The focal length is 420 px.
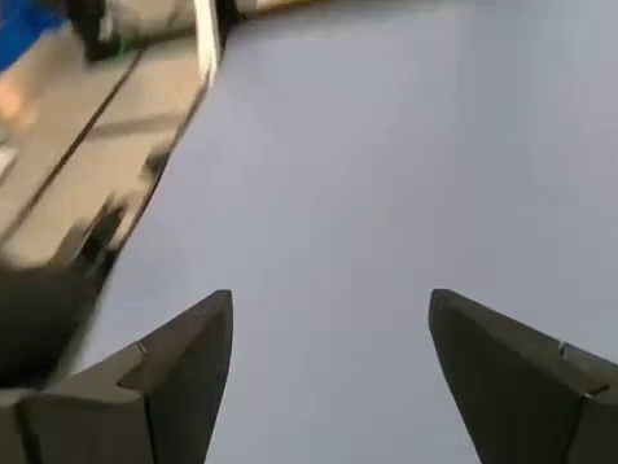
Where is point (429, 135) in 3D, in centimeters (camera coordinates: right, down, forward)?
(9.9, -8.0, 35.1)

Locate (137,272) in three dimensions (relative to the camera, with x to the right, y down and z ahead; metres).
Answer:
(-0.150, 0.036, 0.358)

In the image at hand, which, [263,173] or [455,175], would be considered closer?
[455,175]

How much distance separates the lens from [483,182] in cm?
30.5

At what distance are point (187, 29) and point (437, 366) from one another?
605 millimetres

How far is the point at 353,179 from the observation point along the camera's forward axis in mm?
347

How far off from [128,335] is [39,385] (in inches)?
3.17

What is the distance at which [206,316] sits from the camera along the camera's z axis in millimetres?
84

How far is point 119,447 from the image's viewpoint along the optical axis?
0.161 ft

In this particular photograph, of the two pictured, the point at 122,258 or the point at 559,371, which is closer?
the point at 559,371

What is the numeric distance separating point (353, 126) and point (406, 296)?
0.602 feet

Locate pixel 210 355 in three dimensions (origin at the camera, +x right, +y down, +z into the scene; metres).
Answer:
(-0.020, 0.025, 0.083)

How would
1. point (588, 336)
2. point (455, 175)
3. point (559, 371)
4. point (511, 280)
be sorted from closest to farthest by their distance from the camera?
1. point (559, 371)
2. point (588, 336)
3. point (511, 280)
4. point (455, 175)

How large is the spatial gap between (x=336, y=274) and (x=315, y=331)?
4.4 cm

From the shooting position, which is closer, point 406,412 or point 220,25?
point 406,412

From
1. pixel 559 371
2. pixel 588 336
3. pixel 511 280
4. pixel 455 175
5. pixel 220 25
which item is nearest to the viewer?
pixel 559 371

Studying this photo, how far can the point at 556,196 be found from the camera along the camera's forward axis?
0.28 metres

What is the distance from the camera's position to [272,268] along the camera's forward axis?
12.45 inches

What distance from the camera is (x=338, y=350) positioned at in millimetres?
261

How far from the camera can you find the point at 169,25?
0.65 meters

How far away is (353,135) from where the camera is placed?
1.251ft

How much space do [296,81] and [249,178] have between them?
14.6 centimetres

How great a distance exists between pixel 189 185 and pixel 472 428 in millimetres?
368
